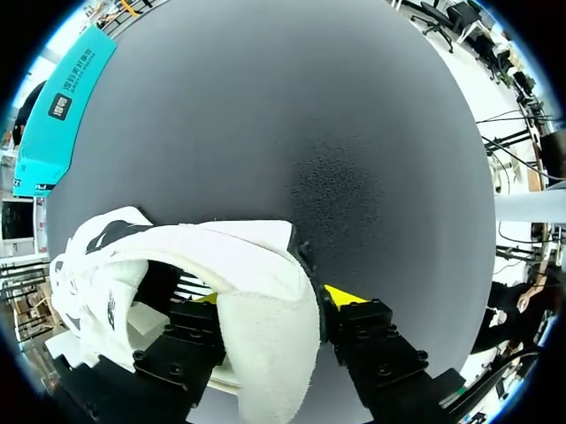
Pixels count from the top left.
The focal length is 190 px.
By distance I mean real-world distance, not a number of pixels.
Measure the point at (256, 234) to the point at (329, 135), straight line.
Answer: ~97 mm
what is distance between the point at (175, 129) and the point at (405, 102)
Answer: ~234 mm
Compute the depth of the point at (276, 114) in camera coordinates.
Answer: ~142 mm
What depth does the camera see the point at (343, 251) at?
Answer: ~138 mm
